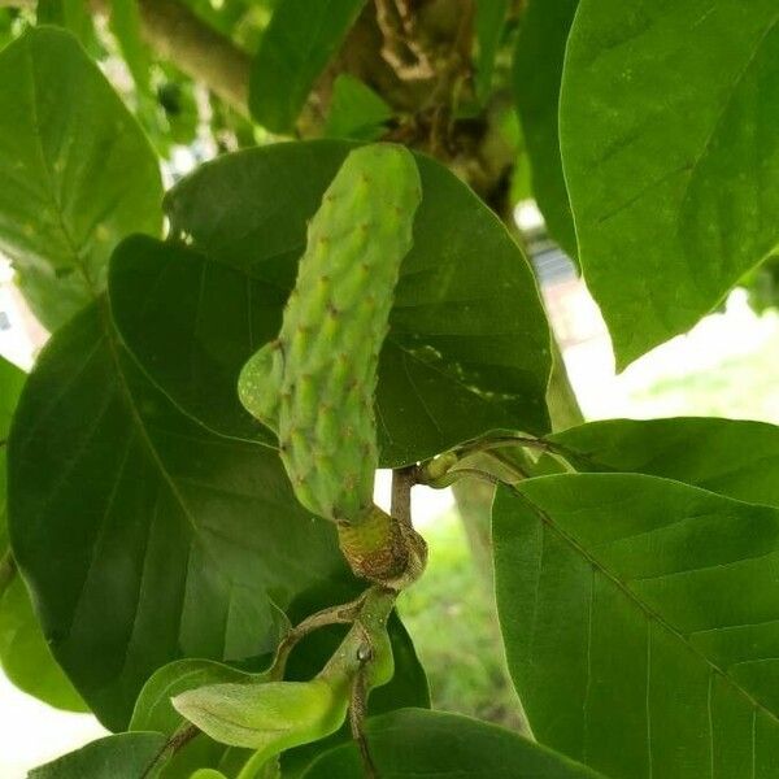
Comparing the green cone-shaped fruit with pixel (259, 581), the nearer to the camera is the green cone-shaped fruit.
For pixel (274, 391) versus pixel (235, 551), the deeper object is pixel (235, 551).
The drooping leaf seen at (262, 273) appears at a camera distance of 39 centimeters.
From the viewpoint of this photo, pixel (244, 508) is 41 centimeters away.
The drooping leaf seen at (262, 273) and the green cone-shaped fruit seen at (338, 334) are 10 centimeters apart.
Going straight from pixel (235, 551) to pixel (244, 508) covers 1 centimeter.
